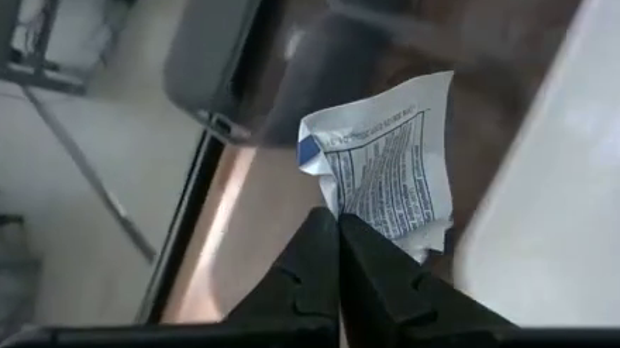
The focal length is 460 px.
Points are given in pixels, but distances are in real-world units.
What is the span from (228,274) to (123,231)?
2304mm

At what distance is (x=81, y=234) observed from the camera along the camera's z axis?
8.993 feet

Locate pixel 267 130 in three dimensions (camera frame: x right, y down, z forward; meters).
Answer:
(-0.027, -0.027, 0.281)

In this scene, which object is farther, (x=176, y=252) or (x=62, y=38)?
(x=62, y=38)

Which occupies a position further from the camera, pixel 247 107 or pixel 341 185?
pixel 247 107

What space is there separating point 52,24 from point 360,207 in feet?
12.071

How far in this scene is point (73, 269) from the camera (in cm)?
275.5

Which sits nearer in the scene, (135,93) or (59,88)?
(135,93)

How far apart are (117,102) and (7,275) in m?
1.639

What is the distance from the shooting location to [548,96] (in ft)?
0.573

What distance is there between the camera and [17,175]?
3559 mm

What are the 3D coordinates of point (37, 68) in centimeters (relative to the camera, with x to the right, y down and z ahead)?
(-182.9, -70.8, 296.7)

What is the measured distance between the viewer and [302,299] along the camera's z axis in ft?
0.217

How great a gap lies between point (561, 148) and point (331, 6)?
0.138 meters

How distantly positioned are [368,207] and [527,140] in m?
0.098

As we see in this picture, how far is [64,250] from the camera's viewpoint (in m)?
2.877

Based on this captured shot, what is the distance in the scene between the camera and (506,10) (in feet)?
0.869

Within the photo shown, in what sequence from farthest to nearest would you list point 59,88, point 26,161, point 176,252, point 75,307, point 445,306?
1. point 26,161
2. point 59,88
3. point 75,307
4. point 176,252
5. point 445,306

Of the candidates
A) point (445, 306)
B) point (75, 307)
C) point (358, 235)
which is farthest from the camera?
point (75, 307)

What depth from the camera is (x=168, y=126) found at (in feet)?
7.244

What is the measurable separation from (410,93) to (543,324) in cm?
13.0

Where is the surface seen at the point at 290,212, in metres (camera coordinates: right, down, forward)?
(-0.014, 0.027, 0.327)

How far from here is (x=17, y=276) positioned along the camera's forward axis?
318.5 cm
